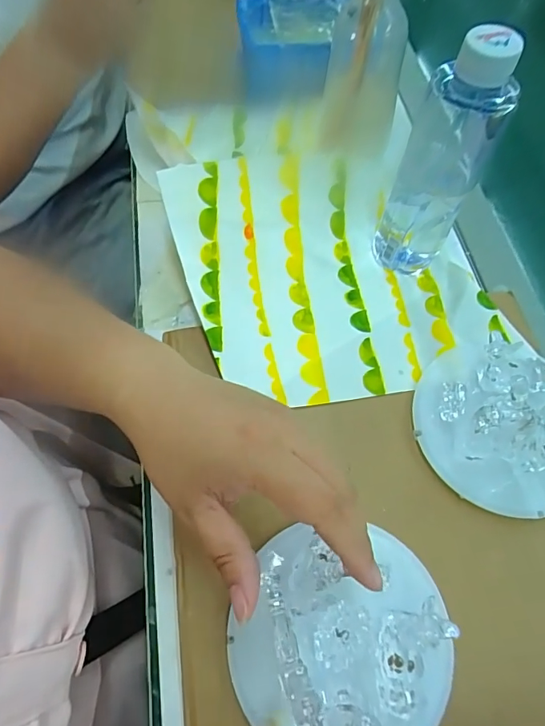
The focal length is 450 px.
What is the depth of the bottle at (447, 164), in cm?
32.5
